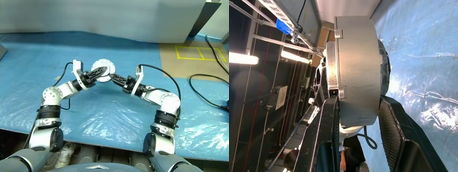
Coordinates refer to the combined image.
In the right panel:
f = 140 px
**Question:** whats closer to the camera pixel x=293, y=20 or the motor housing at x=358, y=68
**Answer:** motor housing at x=358, y=68

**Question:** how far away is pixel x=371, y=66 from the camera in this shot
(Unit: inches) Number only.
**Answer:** 3.4

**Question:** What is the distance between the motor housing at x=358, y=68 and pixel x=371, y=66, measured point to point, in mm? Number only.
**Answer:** 8

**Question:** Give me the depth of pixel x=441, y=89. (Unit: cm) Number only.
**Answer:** 20.3

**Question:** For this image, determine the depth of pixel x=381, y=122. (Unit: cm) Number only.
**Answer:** 8.6

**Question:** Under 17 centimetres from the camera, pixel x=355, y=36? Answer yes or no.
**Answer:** Yes.

